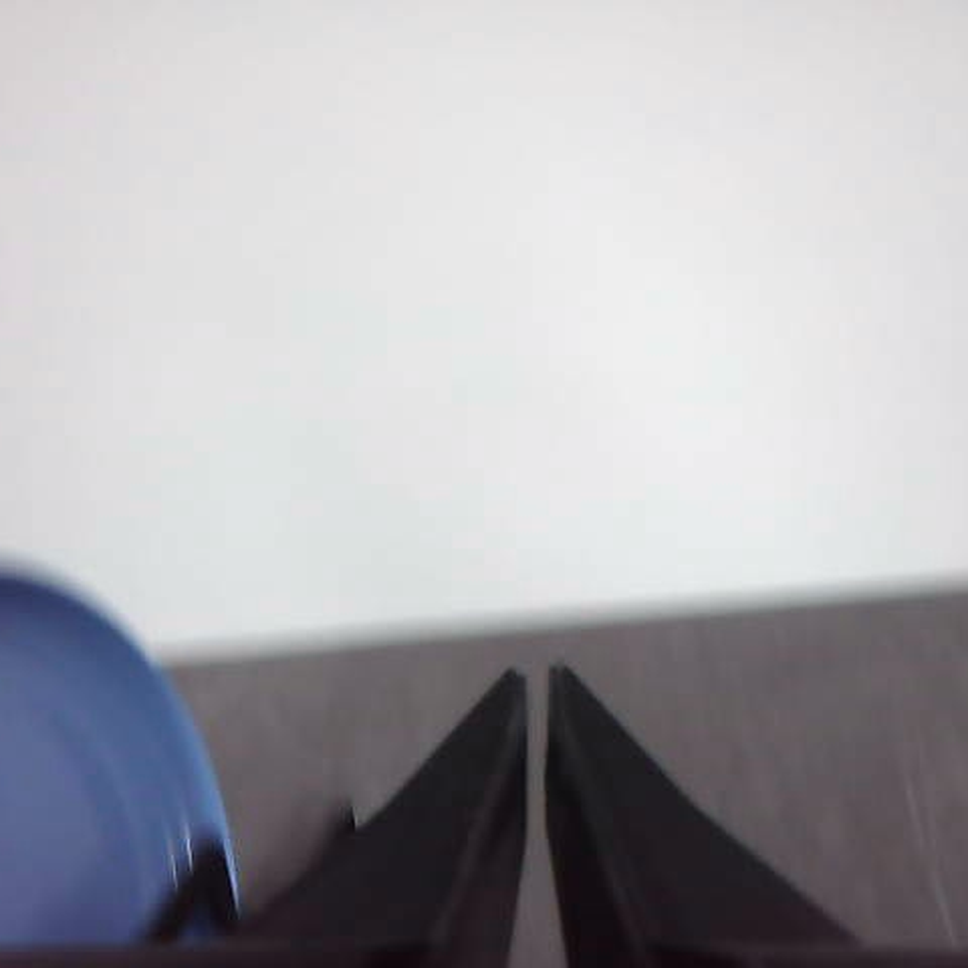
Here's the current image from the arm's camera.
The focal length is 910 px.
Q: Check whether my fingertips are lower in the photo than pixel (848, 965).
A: No.
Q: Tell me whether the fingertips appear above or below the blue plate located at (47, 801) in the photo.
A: Above.
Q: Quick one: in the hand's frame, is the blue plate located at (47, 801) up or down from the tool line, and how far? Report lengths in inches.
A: Down: 6.3 inches.
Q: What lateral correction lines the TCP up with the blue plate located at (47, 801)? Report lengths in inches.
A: Left: 7.1 inches.
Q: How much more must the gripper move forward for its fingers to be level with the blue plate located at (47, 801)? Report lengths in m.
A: Roughly 0.168 meters.
